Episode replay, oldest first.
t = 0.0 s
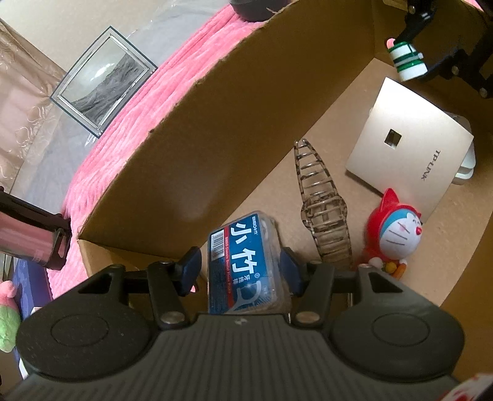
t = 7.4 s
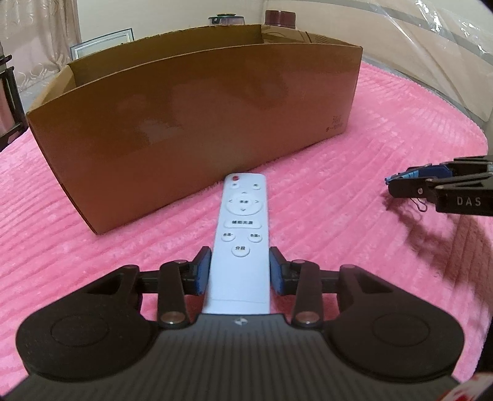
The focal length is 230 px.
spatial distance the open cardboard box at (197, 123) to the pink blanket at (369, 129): 27.8 cm.
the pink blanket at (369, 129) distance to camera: 30.8 cm.
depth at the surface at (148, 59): 27.5 cm.
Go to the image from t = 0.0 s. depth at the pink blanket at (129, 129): 35.9 cm.
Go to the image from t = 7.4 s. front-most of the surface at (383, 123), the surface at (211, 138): The surface at (211, 138).
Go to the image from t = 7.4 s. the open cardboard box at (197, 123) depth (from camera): 16.5 cm.
